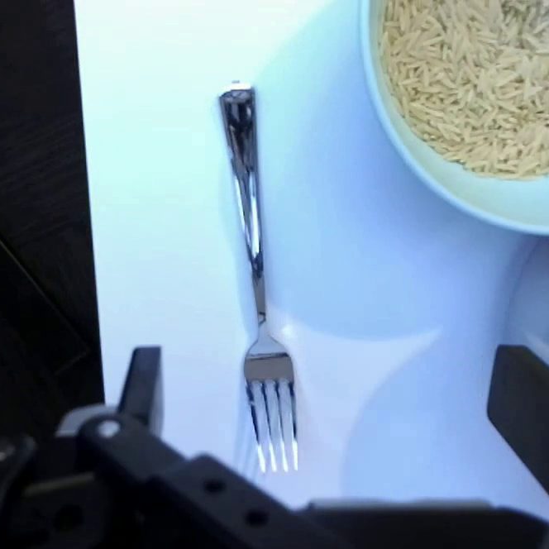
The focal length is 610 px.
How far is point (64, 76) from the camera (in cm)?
89.0
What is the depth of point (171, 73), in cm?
27.0
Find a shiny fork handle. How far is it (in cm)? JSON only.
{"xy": [240, 96], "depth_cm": 26.7}
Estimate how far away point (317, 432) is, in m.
0.32
